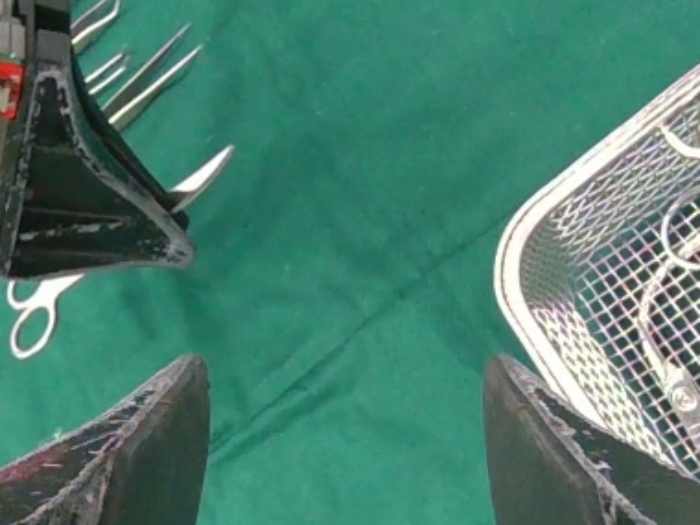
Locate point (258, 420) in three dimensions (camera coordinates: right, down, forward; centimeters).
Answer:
(-3.9, 6.9, 34.6)

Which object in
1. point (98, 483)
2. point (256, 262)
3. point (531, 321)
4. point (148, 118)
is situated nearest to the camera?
point (98, 483)

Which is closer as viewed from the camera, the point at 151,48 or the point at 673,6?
the point at 673,6

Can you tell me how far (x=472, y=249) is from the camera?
0.310 metres

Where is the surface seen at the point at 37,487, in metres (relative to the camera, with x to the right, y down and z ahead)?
(-0.034, 0.024, 0.086)

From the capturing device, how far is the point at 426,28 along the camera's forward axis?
1.118 feet

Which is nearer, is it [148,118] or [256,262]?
[256,262]

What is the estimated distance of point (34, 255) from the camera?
311 mm

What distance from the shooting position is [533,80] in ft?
1.022

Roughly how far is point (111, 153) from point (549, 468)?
26.0 centimetres

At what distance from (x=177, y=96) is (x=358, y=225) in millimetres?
132

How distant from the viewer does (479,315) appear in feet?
0.996

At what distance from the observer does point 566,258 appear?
0.254 metres

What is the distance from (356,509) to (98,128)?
0.589 feet

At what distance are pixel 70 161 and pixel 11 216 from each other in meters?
0.028

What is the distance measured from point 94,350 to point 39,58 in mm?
188

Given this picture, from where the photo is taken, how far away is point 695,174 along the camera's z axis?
0.257m

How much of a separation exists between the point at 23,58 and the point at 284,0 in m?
0.163

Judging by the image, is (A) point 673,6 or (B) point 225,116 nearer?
(A) point 673,6

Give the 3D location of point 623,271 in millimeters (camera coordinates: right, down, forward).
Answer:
(97, 3, 280)

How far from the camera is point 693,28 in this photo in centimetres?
28.4

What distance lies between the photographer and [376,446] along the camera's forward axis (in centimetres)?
31.6

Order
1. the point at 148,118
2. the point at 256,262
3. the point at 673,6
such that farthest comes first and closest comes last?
1. the point at 148,118
2. the point at 256,262
3. the point at 673,6
